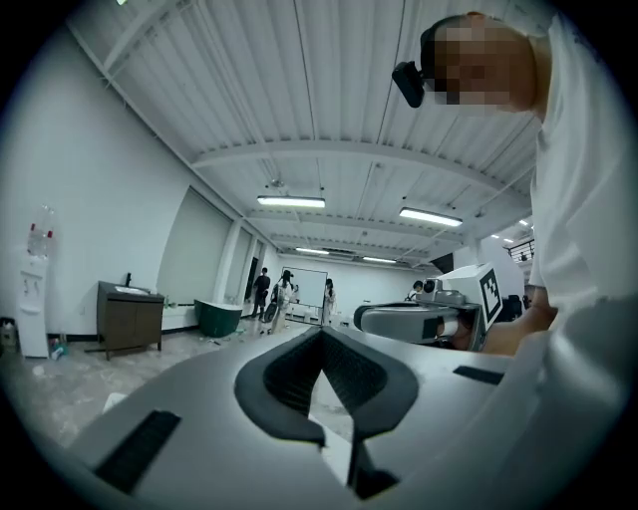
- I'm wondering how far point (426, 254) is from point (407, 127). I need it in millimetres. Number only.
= 4371
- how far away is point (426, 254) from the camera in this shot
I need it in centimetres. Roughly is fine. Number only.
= 442
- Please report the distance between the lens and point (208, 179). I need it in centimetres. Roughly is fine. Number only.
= 234
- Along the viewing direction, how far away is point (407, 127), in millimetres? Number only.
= 1216
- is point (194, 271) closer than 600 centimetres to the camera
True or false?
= True.
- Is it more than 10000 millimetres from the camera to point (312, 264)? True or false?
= False.
